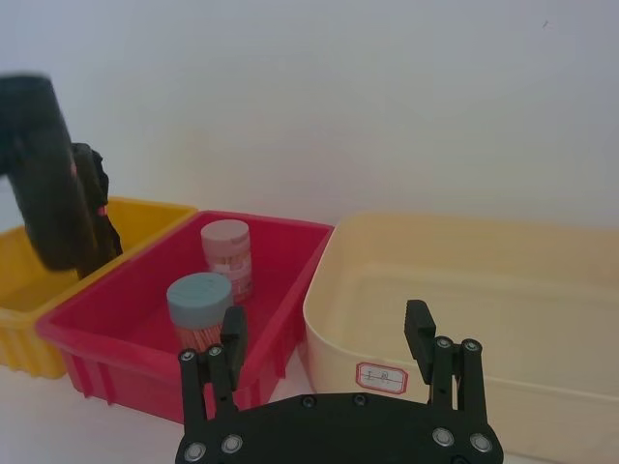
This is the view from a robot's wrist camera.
### More than 1 meter between the camera and the point at (121,165)? Yes or no?
No.

### what depth is the point at (250,35) at
(Unit: m)
0.44

### Identify whichever of the point at (350,156) and the point at (178,443) lies farther from the camera.
point at (350,156)

